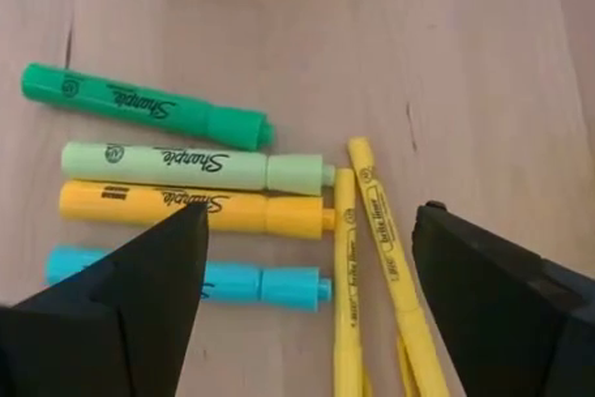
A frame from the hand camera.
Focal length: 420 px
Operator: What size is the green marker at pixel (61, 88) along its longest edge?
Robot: 120 millimetres
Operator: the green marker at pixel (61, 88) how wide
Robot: 16 millimetres
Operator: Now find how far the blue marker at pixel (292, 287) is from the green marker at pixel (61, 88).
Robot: 138 millimetres
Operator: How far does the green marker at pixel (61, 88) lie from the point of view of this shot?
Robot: 194 millimetres
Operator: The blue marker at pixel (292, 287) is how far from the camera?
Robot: 171 millimetres
